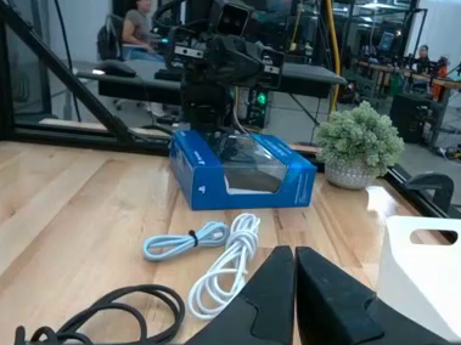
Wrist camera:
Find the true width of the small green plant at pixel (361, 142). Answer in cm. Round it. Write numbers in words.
Thirteen centimetres

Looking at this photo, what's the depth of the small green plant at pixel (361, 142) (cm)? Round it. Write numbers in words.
Sixty-four centimetres

